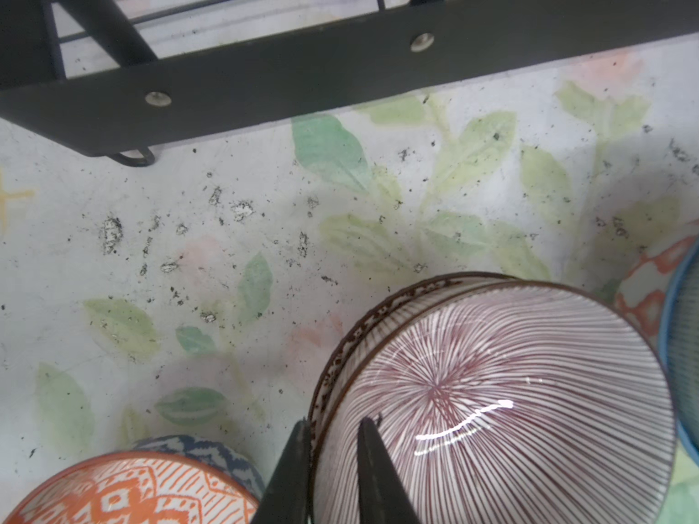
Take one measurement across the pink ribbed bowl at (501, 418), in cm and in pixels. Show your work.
Physical size ≈ 11.1 cm
Edge pixels: (314, 412), (672, 412)
Size in pixels = 672 - 314 = 358 px
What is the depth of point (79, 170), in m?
0.16
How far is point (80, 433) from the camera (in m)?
0.16
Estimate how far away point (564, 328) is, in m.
0.10
